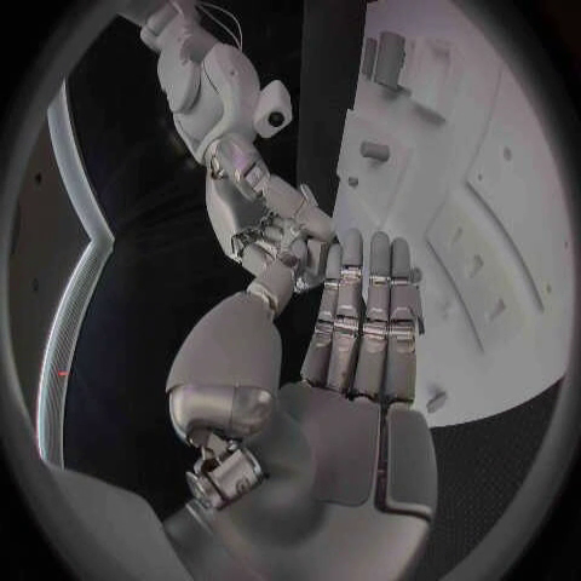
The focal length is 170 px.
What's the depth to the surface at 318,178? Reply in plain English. The surface at 318,178 lies at roughly 440 mm from the camera.
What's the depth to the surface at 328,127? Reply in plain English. The surface at 328,127 lies at roughly 313 mm from the camera.
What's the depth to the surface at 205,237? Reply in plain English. The surface at 205,237 lies at roughly 1105 mm from the camera.
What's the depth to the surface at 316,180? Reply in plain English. The surface at 316,180 lies at roughly 461 mm from the camera.
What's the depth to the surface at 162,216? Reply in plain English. The surface at 162,216 lies at roughly 1216 mm from the camera.
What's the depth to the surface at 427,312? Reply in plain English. The surface at 427,312 lies at roughly 158 mm from the camera.
